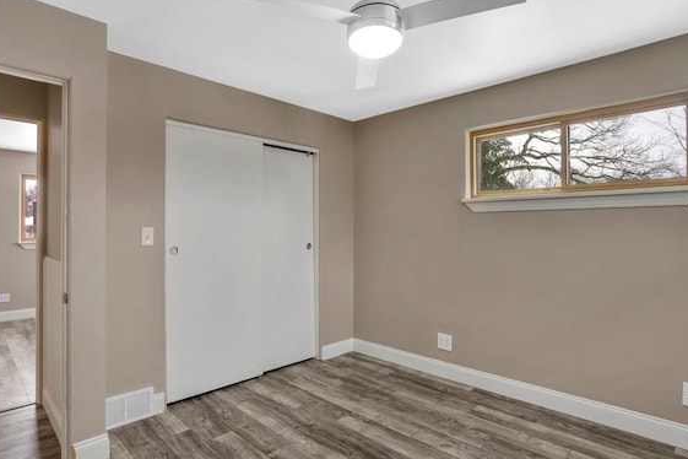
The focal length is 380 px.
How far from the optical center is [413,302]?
3464mm

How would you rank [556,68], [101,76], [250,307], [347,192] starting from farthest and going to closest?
1. [347,192]
2. [250,307]
3. [556,68]
4. [101,76]

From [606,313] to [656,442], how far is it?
0.75 metres

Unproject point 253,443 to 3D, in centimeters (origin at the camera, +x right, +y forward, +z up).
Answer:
(-54, 223, -126)

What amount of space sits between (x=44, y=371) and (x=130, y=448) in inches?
41.3

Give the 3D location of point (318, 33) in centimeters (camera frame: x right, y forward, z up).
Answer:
(-15, 216, 111)

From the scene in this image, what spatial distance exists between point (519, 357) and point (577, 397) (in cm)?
41

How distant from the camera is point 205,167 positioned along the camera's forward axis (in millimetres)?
2861

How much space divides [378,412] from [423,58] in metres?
2.39

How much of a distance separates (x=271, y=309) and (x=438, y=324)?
1.46m

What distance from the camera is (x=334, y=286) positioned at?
3.80 metres

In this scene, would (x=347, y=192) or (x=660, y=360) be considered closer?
(x=660, y=360)

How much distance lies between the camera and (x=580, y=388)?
8.35 feet

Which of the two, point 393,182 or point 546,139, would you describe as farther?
point 393,182

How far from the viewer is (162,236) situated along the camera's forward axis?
8.49 feet

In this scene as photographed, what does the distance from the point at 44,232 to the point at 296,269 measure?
193 cm

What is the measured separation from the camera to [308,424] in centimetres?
246

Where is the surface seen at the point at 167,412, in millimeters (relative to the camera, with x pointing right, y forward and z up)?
(-1202, 2560, -1246)

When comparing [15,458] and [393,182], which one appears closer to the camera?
[15,458]

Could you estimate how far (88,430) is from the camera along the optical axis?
1990mm

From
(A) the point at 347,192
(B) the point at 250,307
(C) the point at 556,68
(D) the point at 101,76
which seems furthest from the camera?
(A) the point at 347,192

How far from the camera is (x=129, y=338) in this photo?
244cm

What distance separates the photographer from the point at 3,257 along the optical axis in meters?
5.02
